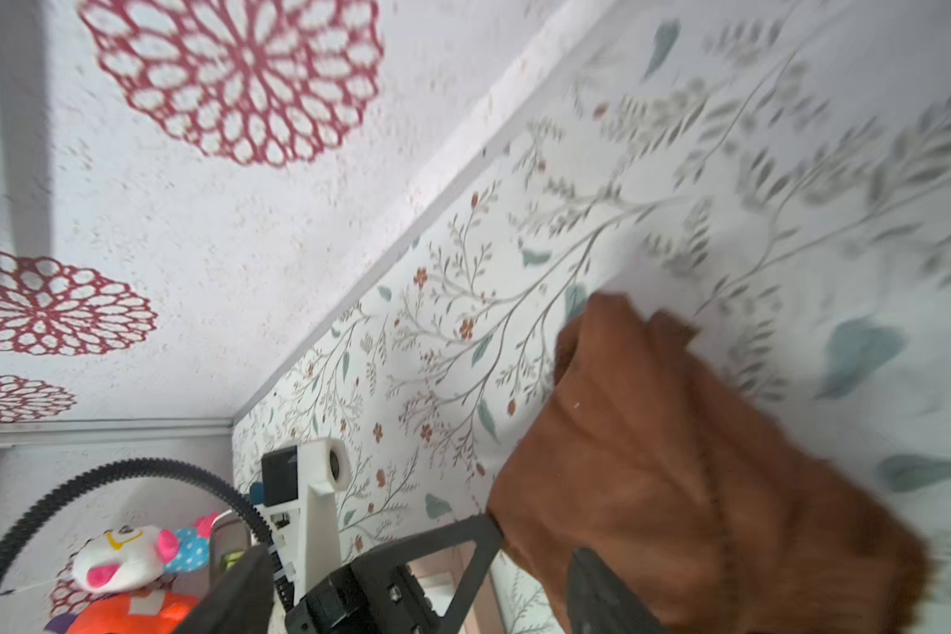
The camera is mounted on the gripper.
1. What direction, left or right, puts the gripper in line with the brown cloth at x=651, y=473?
right
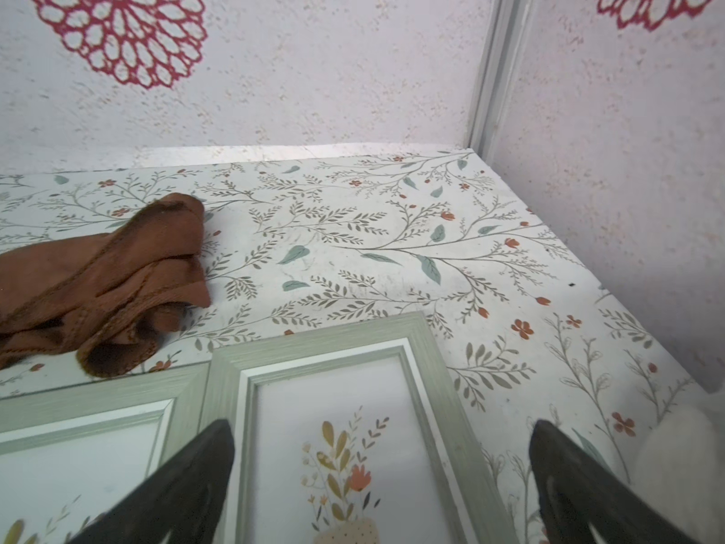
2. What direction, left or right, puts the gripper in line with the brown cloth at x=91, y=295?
left
